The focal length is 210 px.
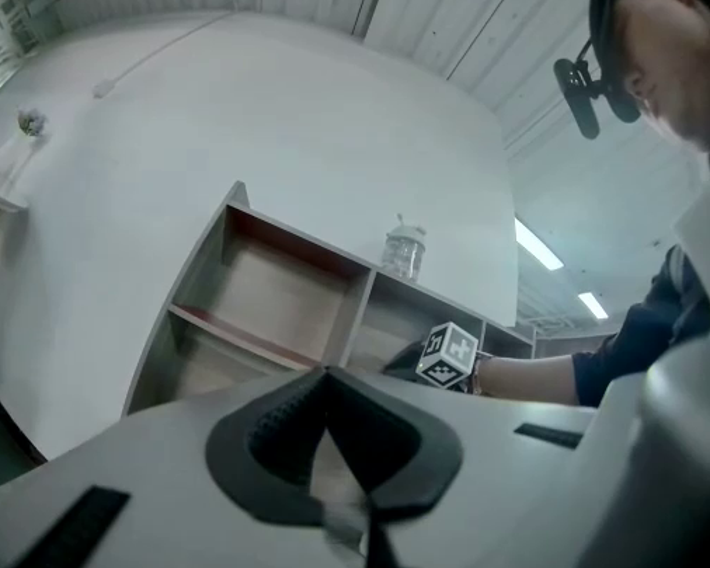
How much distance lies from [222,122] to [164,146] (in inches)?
7.82

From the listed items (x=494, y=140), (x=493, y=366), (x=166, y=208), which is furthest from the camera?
(x=494, y=140)

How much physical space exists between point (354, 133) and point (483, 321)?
27.27 inches

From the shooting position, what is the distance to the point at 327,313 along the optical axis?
1.584 feet

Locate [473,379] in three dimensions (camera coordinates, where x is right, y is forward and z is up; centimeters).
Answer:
(21.1, 34.9, -17.0)

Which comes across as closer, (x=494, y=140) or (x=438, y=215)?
(x=438, y=215)

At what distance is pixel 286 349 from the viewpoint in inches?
16.89

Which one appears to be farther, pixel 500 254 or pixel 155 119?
pixel 500 254

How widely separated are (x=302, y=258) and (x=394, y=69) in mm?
1253

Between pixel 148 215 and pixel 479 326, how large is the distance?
867 mm

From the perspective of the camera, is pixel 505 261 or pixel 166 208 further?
pixel 505 261

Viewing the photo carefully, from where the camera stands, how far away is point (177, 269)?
0.38m

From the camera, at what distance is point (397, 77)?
2.725 ft

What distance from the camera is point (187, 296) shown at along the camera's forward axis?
1.037 feet

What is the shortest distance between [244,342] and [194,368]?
199mm

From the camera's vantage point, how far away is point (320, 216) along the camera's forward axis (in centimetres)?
52.7

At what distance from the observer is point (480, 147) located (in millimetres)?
899

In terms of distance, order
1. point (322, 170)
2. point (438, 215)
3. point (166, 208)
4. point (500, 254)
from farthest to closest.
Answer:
point (500, 254)
point (438, 215)
point (322, 170)
point (166, 208)

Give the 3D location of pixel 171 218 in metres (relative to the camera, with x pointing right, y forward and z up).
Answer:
(-0.450, 0.391, 0.157)

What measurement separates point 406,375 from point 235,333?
33.6 centimetres

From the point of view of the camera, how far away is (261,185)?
1.597 ft

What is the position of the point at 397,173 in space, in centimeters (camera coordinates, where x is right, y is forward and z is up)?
(15.1, 65.0, 36.4)

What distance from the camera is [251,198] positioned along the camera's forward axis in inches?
18.57
